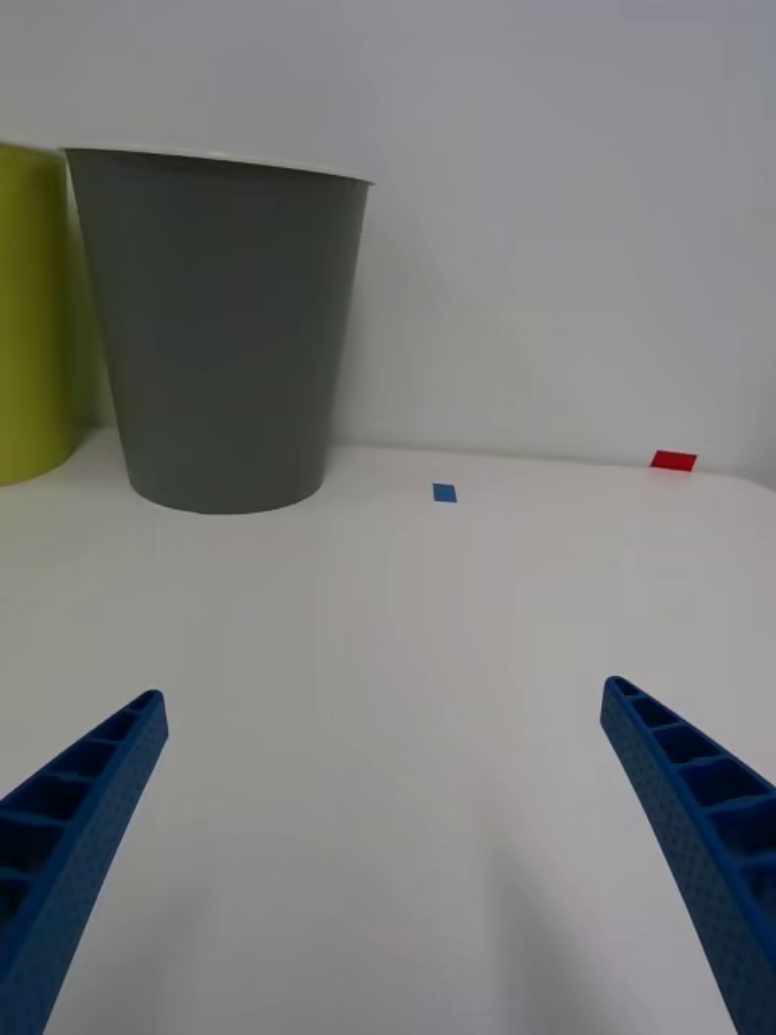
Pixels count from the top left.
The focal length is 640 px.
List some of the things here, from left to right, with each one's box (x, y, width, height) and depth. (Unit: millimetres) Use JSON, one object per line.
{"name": "dark gray bucket", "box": [66, 149, 303, 364], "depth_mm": 388}
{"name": "blue square sticker", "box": [433, 484, 25, 19], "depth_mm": 541}

